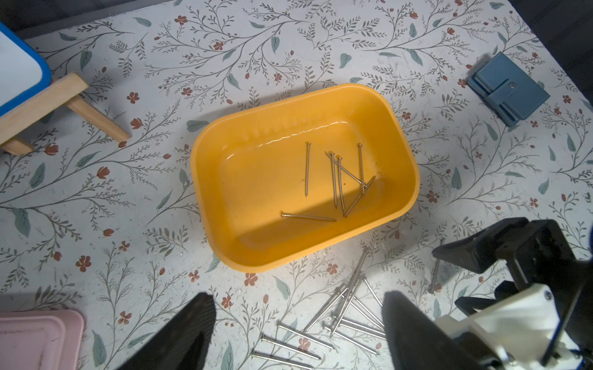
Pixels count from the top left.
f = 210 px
Seen from the camera, point column 495, row 218 lies at a depth of 30.2 centimetres.
Point column 456, row 170 has a depth from the camera of 31.5 centimetres.
Out of the shallow mustard-yellow plastic storage box at pixel column 402, row 160 and point column 312, row 175, the one further from the camera is point column 312, row 175.
The Euclidean distance from the shallow mustard-yellow plastic storage box at pixel column 402, row 160 to point column 521, row 42 measures 39.3 centimetres.
In this photo, of point column 540, row 261 and point column 521, row 42, the one closer to the camera is point column 540, row 261.
The straight-line distance between point column 506, row 15 and point column 311, row 176 is 49.9 centimetres.
